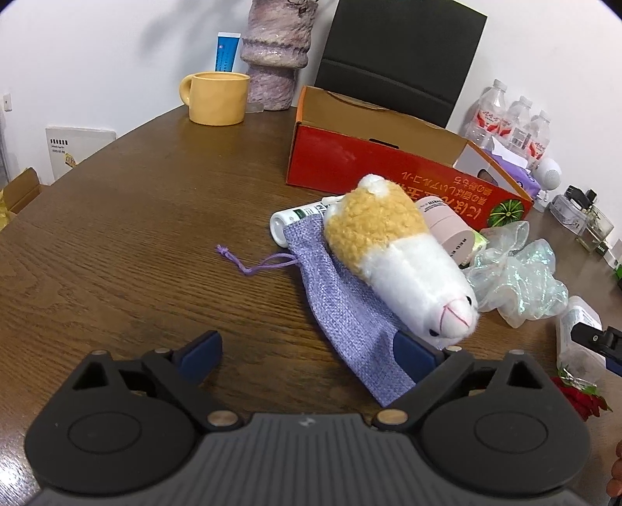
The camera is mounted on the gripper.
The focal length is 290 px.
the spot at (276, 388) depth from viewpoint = 151 mm
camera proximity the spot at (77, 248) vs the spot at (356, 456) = the spot at (356, 456)
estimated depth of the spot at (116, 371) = 72 mm
